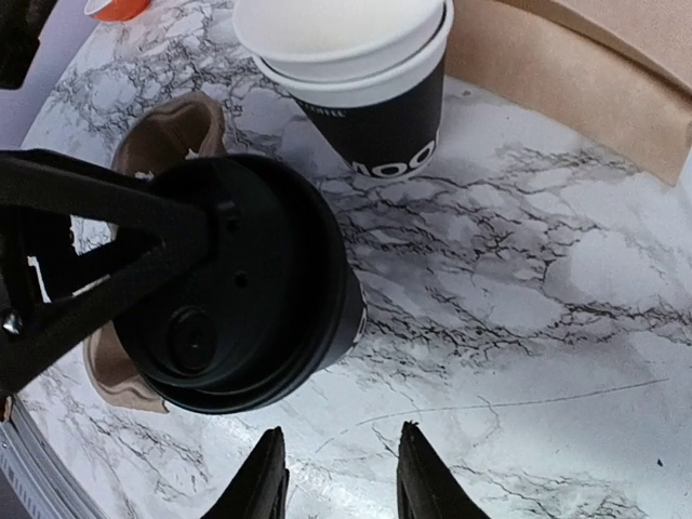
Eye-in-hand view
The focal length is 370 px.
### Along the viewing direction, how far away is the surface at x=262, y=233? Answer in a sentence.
The distance between the lens and the surface at x=262, y=233 is 102 mm.

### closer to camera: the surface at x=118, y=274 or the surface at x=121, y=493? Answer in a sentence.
When the surface at x=118, y=274 and the surface at x=121, y=493 are compared by distance to the camera, the closer is the surface at x=118, y=274.

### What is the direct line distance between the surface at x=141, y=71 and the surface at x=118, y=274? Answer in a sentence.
As the crow flies, the surface at x=141, y=71 to the surface at x=118, y=274 is 367 mm.

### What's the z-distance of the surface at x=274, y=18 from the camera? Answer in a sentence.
From where the picture was taken, the surface at x=274, y=18 is about 120 mm away.

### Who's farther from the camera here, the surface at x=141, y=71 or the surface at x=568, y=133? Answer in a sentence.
Comparing the surface at x=568, y=133 and the surface at x=141, y=71, the more distant object is the surface at x=141, y=71.

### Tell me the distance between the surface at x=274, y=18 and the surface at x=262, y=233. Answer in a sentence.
In the real scene, the surface at x=274, y=18 and the surface at x=262, y=233 are separated by 85 mm, point to point.

